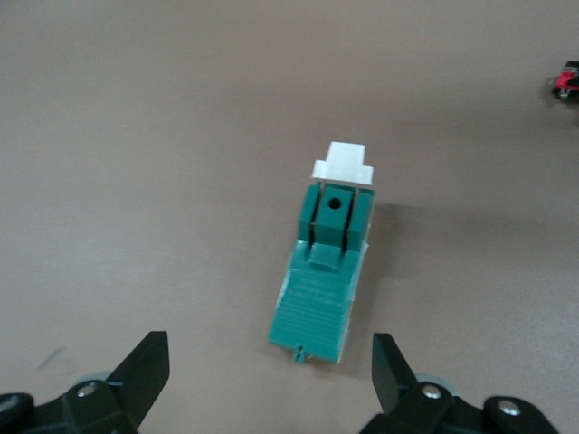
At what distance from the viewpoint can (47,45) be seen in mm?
442

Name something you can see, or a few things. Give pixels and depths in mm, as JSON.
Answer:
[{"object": "switch", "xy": [327, 262], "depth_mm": 221}]

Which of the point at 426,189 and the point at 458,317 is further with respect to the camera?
the point at 426,189

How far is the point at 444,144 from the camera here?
0.29 metres

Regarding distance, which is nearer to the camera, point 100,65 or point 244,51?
point 244,51

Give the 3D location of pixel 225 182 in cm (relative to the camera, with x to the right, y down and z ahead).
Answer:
(-5.8, -3.4, 30.6)

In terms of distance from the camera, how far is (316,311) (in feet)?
0.70

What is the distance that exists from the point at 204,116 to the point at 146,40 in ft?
0.52

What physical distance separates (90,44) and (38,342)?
0.36 m

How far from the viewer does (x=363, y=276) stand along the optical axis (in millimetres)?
251

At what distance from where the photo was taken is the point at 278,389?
22.5cm

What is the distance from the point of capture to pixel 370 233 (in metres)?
0.27

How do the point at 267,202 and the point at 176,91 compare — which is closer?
the point at 267,202

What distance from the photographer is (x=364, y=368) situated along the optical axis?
223 millimetres

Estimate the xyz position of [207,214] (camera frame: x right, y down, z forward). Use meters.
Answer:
(-0.071, -0.005, 0.294)

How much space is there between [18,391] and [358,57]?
1.315ft

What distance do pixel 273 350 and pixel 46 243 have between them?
0.735ft

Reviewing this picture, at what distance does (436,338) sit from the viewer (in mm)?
226
